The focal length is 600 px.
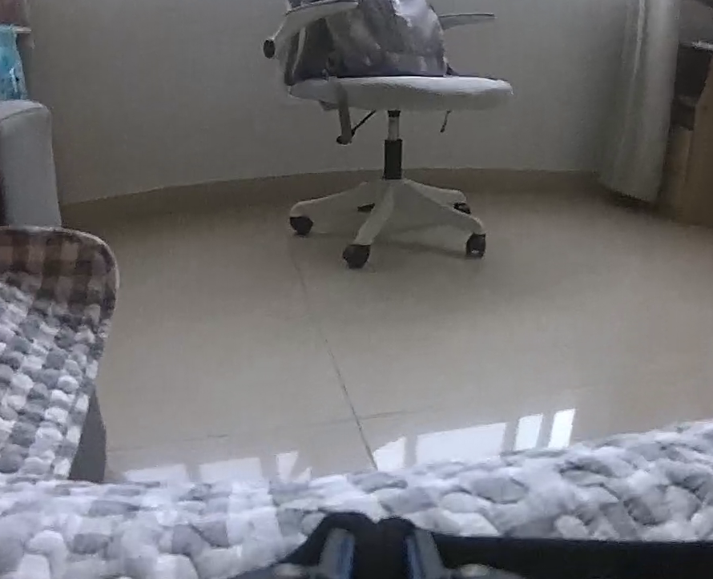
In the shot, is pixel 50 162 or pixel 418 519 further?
pixel 50 162

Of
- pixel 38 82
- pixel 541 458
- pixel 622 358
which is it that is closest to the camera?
pixel 541 458

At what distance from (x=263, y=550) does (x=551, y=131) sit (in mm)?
2324

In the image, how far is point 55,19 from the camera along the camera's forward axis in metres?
1.688

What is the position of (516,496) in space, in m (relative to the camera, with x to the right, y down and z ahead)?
(0.053, 0.067, 0.183)

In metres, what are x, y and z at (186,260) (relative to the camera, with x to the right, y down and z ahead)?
(-0.459, -0.088, 1.585)

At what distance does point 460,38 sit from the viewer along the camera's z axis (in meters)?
2.029

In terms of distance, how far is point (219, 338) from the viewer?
3.883ft

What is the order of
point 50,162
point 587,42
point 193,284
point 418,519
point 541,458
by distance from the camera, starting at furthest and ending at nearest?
point 587,42 → point 193,284 → point 50,162 → point 541,458 → point 418,519

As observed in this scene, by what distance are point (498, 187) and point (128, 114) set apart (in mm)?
1370

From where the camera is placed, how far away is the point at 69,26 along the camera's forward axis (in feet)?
5.616

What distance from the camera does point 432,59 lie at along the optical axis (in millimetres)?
1503

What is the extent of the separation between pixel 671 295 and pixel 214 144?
1.516m

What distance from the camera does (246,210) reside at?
199.1 cm

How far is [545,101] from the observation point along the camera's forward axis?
2174 mm

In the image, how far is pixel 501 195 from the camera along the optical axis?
86.28 inches

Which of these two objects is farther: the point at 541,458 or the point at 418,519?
the point at 541,458

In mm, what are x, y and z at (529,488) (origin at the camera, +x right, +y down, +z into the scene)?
(58, 66, 187)

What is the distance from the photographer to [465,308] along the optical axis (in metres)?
1.303

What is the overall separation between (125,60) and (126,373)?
48.95 inches

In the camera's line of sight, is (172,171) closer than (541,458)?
No

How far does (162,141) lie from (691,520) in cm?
204.1

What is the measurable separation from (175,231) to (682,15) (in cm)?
199.5
